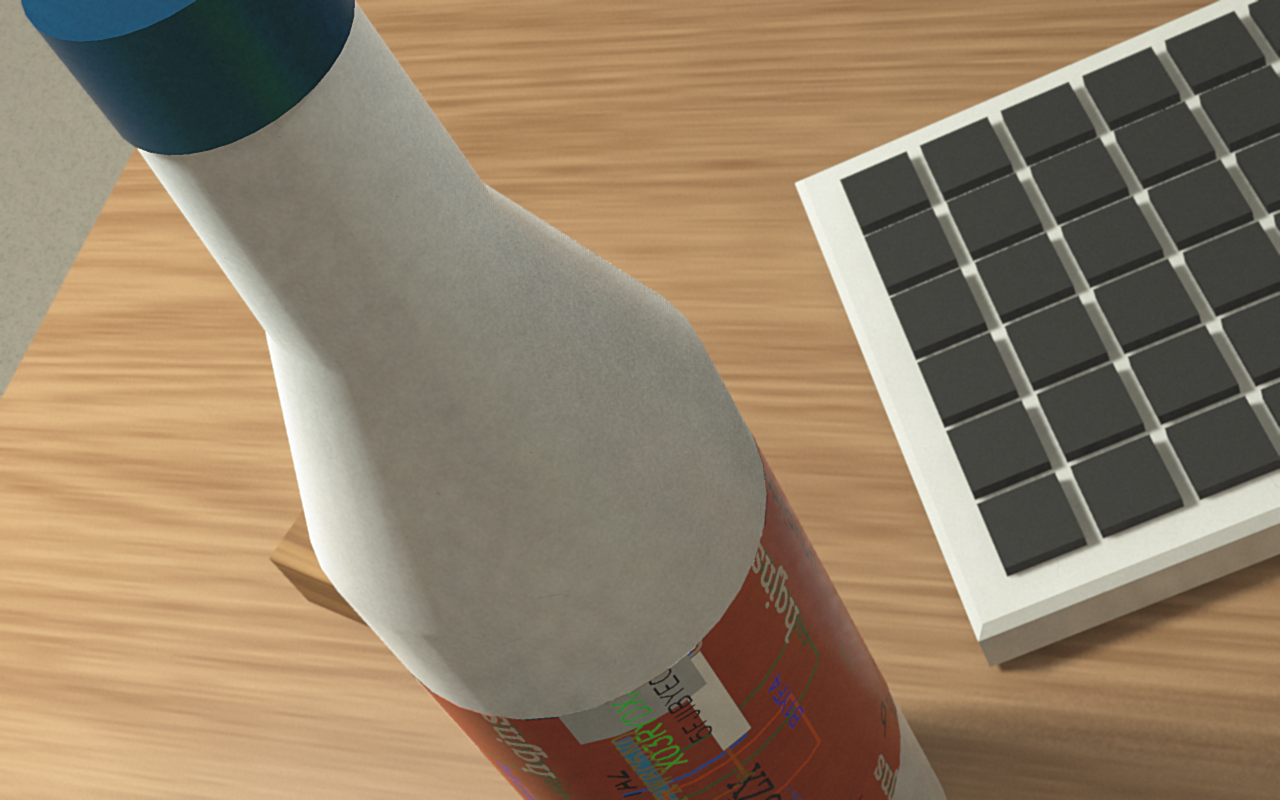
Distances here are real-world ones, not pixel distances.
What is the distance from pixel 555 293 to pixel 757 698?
7.5cm

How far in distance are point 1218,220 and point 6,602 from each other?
293 mm

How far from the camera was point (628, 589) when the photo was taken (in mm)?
263

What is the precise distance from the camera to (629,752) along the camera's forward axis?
0.29 m

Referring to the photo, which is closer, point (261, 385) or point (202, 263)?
point (261, 385)

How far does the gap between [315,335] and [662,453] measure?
0.05 metres

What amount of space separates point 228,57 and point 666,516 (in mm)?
87

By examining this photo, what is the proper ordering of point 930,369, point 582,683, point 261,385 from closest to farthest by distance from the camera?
1. point 582,683
2. point 930,369
3. point 261,385

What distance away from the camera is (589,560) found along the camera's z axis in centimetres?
25.8

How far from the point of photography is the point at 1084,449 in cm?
39.3

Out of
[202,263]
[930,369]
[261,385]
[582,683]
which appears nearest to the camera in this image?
[582,683]

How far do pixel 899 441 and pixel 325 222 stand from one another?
211mm

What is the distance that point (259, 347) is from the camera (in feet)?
1.69

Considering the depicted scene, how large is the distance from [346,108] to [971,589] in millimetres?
203

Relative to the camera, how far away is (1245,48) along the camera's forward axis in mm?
437

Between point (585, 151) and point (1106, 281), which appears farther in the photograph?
point (585, 151)

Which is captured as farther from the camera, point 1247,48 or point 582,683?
point 1247,48

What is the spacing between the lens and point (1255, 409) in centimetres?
38.8

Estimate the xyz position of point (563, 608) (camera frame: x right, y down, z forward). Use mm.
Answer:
(-10, 26, 260)

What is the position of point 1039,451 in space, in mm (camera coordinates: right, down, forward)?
(77, 10, 396)

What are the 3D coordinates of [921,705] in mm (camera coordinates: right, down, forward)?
(54, 58, 392)

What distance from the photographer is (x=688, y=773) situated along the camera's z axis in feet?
0.97

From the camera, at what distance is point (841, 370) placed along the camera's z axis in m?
0.45
